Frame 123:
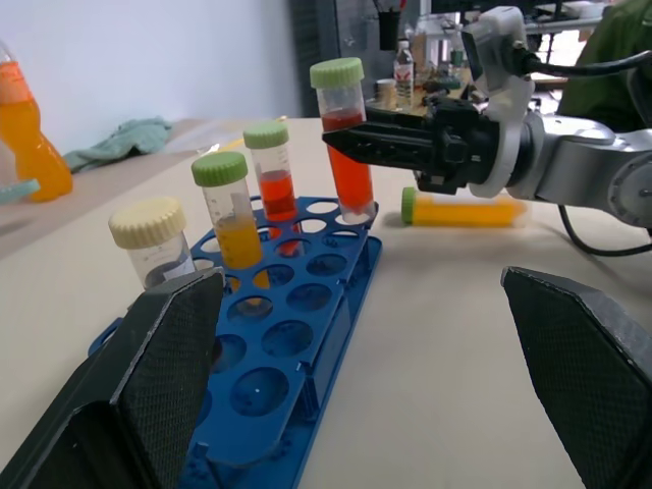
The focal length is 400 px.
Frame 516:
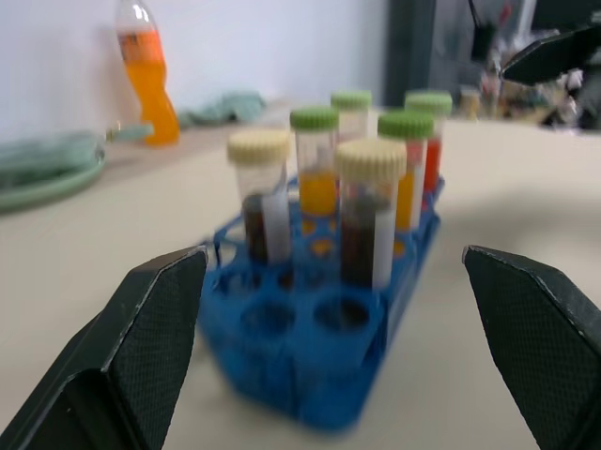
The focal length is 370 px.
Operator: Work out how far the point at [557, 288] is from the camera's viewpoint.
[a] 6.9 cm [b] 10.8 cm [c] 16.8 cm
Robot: a
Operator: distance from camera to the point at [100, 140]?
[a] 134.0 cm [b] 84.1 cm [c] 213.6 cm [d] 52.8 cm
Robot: d
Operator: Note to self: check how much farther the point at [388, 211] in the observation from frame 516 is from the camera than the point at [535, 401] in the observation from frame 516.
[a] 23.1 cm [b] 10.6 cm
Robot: b
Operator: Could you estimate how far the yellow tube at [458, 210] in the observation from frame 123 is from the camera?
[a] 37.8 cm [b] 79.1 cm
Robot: a
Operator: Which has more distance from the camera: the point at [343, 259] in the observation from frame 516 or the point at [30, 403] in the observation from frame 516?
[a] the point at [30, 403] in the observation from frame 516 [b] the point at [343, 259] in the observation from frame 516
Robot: b
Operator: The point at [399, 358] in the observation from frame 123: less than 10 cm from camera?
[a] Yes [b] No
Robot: b
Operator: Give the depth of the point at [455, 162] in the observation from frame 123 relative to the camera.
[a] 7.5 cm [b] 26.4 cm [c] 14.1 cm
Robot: b
